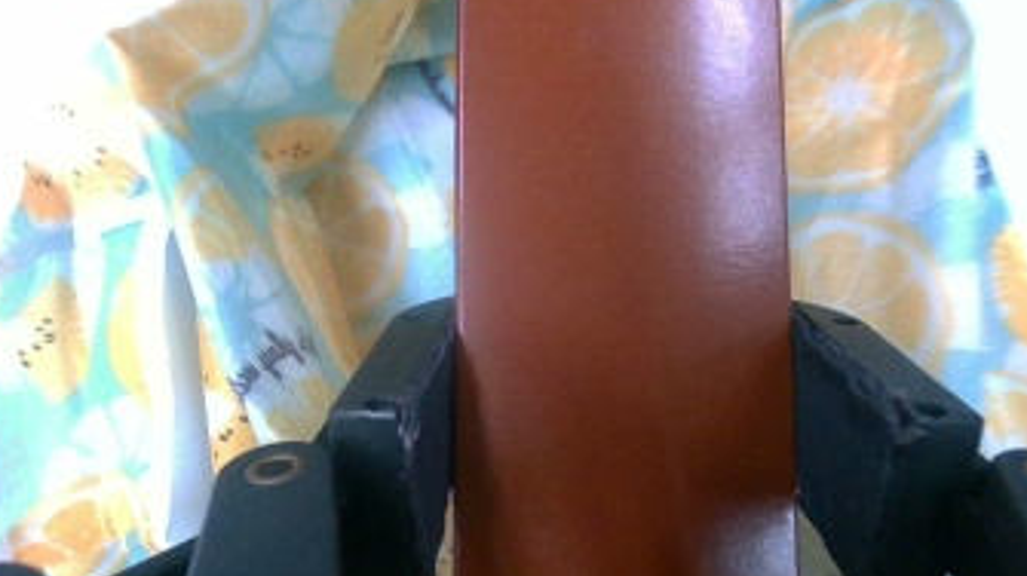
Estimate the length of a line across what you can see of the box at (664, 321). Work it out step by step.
Actual size ≈ 4.3 cm
Edges: (461, 321), (789, 321)
Size in pixels = 789 - 461 = 328 px
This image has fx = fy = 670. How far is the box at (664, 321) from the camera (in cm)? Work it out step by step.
Depth = focal length × actual size / size in pixels = 670 × 4.3 / 328 = 8.8 cm
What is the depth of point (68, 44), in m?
0.183
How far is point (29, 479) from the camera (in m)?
0.161
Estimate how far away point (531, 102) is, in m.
0.089
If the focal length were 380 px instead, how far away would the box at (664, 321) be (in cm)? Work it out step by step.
Depth = focal length × actual size / size in pixels = 380 × 4.3 / 328 = 5.0 cm
